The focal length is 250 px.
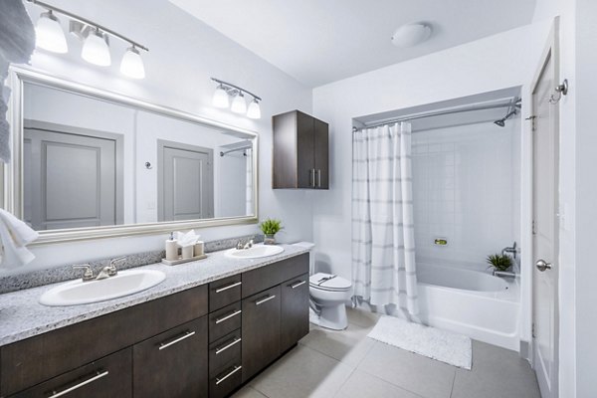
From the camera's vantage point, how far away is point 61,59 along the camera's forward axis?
4.46 feet

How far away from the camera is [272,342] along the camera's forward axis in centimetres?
185

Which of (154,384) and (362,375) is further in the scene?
(362,375)

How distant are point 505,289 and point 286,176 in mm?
2481

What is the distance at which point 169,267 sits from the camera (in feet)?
5.28

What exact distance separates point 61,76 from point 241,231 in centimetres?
154

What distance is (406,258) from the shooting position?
2541mm

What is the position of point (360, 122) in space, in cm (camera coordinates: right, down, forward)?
(78, -95, 317)

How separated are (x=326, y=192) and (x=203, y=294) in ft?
6.77

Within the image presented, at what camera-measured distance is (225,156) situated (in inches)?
86.4

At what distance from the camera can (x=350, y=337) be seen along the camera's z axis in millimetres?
2320

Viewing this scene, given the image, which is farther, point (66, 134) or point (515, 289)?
point (515, 289)

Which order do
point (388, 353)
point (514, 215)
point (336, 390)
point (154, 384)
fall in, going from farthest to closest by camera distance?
point (514, 215) > point (388, 353) > point (336, 390) > point (154, 384)

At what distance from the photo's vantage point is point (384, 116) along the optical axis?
2.91 metres

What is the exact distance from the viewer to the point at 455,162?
10.8 ft

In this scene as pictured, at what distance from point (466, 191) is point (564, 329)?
241cm

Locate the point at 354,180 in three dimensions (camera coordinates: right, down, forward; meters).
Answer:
(0.65, -0.21, 2.93)

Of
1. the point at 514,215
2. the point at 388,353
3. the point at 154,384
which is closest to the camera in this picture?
the point at 154,384

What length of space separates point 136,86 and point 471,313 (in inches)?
127

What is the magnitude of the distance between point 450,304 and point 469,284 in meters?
0.90

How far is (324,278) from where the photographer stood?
8.79ft

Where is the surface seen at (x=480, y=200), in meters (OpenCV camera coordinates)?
(2.25, 0.02, 3.14)

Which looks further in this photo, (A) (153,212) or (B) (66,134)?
(A) (153,212)
